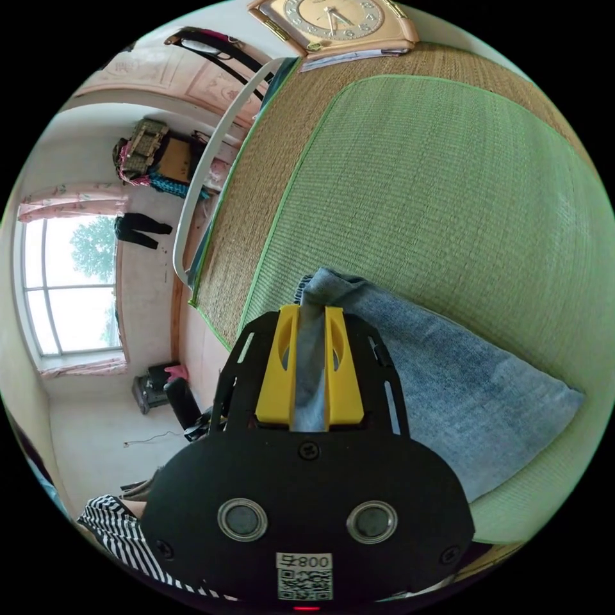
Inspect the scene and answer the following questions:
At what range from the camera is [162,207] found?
66.69 inches

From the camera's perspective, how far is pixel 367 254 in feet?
0.70

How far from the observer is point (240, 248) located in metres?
0.36

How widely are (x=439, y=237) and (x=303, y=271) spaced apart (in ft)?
0.64

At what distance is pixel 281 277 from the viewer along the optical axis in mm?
296

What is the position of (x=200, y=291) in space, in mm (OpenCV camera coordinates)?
(-338, -68, 491)

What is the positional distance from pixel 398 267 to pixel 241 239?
328mm

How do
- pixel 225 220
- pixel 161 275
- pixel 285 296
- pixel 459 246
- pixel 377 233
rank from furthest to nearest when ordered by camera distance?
pixel 161 275
pixel 225 220
pixel 285 296
pixel 377 233
pixel 459 246

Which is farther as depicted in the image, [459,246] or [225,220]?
[225,220]

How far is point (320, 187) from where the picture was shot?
243 mm

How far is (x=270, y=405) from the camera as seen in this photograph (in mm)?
63

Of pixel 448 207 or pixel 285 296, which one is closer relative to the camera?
pixel 448 207

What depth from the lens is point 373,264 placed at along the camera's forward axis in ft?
0.69

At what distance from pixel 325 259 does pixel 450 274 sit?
162 millimetres

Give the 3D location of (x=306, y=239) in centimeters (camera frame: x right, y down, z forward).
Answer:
(-0.6, -11.4, 26.5)

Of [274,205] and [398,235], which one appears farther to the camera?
[274,205]

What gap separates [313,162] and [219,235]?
0.31 metres

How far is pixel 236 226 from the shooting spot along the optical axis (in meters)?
0.38

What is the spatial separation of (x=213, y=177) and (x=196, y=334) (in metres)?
1.95

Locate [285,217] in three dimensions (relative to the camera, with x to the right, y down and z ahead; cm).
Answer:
(-4.3, -16.7, 28.6)

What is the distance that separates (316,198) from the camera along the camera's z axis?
0.819 feet

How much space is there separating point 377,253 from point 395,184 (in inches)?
3.84

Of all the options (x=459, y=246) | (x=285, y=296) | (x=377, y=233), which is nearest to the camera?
(x=459, y=246)
